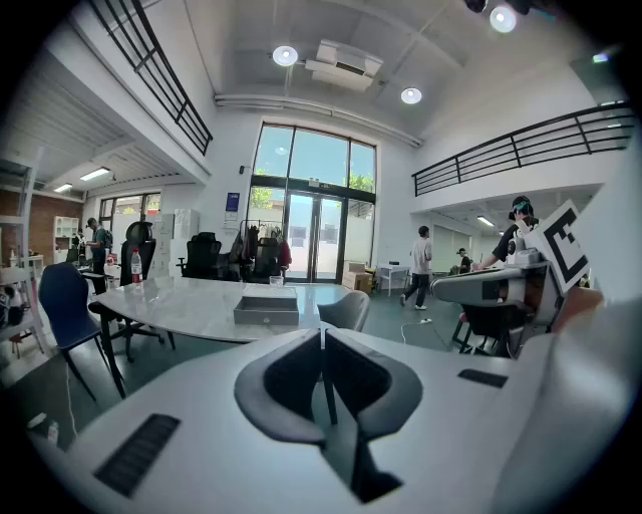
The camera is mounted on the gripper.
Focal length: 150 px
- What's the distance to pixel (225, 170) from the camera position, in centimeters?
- ~297.8 centimeters
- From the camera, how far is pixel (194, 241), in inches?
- ~84.8 inches
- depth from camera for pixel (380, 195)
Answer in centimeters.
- ~397.2 centimeters
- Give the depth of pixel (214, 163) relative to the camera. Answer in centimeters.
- ~287.5 centimeters
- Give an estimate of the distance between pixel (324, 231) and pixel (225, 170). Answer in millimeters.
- ~2962 millimeters
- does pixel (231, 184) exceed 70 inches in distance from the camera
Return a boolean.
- True
